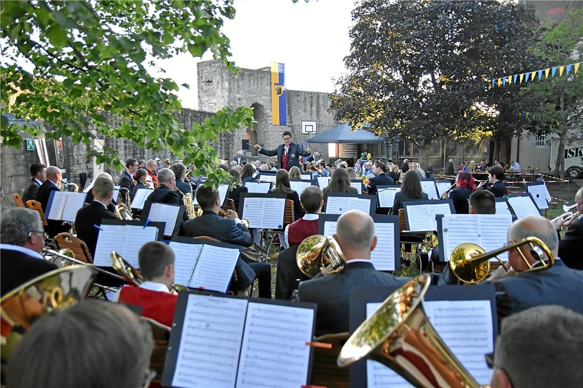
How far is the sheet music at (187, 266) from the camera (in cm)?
395.3
